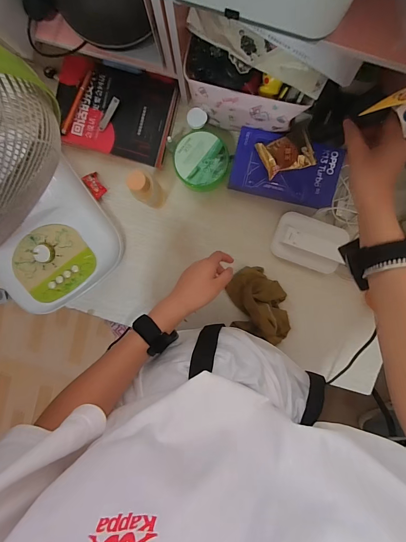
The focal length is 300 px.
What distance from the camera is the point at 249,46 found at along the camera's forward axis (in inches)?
15.71

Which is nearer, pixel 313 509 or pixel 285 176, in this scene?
pixel 313 509

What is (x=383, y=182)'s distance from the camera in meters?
0.359

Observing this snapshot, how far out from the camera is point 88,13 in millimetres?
395

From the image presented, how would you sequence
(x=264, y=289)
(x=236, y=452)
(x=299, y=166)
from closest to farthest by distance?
(x=236, y=452), (x=299, y=166), (x=264, y=289)

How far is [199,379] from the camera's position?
0.327 metres

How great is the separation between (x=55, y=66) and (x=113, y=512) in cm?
69.4

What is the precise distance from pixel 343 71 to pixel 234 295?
39.4 cm

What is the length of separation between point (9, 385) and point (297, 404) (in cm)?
148.6

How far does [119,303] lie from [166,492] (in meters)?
0.438

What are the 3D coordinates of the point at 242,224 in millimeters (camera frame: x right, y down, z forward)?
(77, -89, 579)

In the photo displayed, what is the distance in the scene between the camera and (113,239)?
22.68 inches

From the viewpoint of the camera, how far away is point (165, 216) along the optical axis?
585mm

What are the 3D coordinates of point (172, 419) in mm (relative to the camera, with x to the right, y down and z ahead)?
(-29, 143, 288)

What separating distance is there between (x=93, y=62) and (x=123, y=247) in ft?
1.095

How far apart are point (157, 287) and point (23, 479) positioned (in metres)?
0.413

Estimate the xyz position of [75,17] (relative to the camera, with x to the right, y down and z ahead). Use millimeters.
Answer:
(-173, -344, 407)

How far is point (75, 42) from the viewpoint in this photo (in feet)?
1.580

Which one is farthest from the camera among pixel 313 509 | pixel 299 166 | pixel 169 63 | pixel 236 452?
pixel 299 166

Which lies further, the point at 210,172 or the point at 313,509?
the point at 210,172

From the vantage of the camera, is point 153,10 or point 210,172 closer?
point 153,10

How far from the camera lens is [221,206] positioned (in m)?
0.570

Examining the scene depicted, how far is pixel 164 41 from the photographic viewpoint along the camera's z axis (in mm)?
398
